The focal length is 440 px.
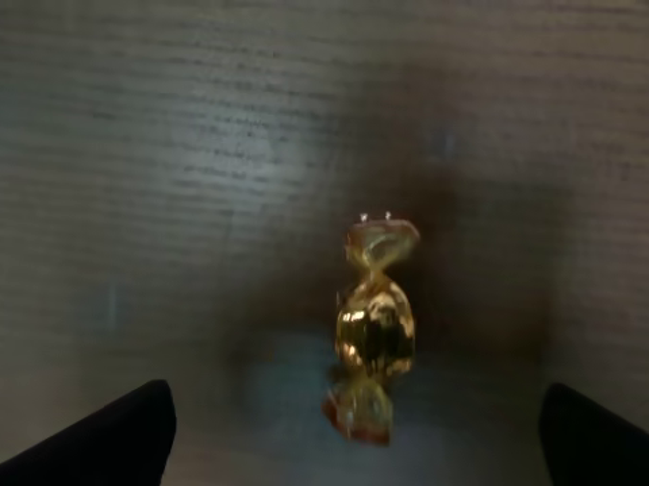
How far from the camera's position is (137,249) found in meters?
0.122

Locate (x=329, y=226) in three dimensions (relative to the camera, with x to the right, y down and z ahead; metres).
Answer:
(0.002, -0.004, 0.115)

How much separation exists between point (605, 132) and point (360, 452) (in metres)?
0.108

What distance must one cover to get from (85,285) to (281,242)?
55 millimetres

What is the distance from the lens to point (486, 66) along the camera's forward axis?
0.345 feet

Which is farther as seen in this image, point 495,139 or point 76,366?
point 76,366

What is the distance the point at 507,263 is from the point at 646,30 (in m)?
0.065

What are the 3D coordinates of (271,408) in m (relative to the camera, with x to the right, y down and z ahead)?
(-0.015, 0.047, 0.125)

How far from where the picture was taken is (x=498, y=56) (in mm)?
104

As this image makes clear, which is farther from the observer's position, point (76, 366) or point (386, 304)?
point (76, 366)

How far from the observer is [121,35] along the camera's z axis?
0.373 feet

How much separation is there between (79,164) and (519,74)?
11.4 centimetres

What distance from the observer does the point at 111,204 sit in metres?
0.121

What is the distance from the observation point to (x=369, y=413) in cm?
10.9

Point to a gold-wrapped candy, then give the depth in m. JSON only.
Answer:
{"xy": [376, 321], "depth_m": 0.104}

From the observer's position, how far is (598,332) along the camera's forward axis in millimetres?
112

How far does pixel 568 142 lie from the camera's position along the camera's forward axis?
0.106 m
